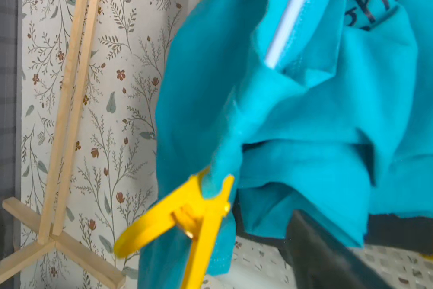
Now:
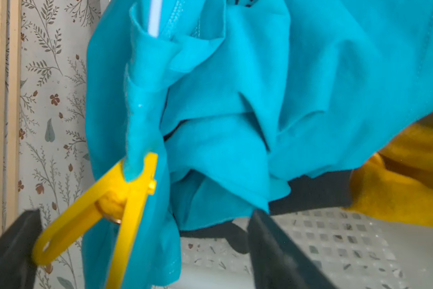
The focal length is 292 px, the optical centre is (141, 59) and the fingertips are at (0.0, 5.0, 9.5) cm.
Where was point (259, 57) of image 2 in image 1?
[380, 91]
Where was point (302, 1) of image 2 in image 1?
out of view
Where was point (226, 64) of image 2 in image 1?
[341, 94]
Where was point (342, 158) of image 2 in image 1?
out of view
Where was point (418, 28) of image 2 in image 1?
out of view
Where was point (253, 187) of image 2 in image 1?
[350, 218]
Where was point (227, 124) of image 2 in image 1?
[329, 150]
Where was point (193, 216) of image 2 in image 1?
[267, 224]
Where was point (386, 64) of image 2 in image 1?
out of view
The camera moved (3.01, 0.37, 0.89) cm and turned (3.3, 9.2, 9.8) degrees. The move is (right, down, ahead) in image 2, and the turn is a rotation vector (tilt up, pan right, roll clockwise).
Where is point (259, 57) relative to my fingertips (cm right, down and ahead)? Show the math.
Same point in image 1: (380, 91)
Lens distortion: small
Without the rotation = (380, 91) rotated by (-3.3, -9.2, -9.8) degrees = (314, 70)
Parallax in x = 314 − 259 = 55 px
Pixels from centre = 314 − 141 = 173 px
Depth = (focal length × move right − pixels from centre × move ahead) ÷ parallax = (292 × 3.01 − 173 × 0.89) ÷ 55 = (878.92 − 153.97) ÷ 55 = 724.95 ÷ 55 = 13.2 cm
Right of the camera = (x − centre x) × depth ÷ focal length = (259 − 141) × 13.2 ÷ 292 = 5.3 cm
Down from the camera = (y − centre y) × depth ÷ focal length = (57 − 59) × 13.2 ÷ 292 = -0.1 cm
Offset = (right, down, depth) − fingertips = (5.3, -0.1, 13.2) − (0.0, 5.0, 9.5) = (5.3, -5.1, 3.7) cm
Between the fingers? no
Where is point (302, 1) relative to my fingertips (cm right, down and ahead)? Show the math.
Same point in image 1: out of view, so can't triangulate
Estimated depth ≈ 15.7 cm
Right of the camera ≈ 8.7 cm
Down from the camera ≈ -2.9 cm
Offset = (right, down, depth) − fingertips = (8.7, -2.9, 15.7) − (0.0, 5.0, 9.5) = (8.7, -7.9, 6.2) cm
Between the fingers? no
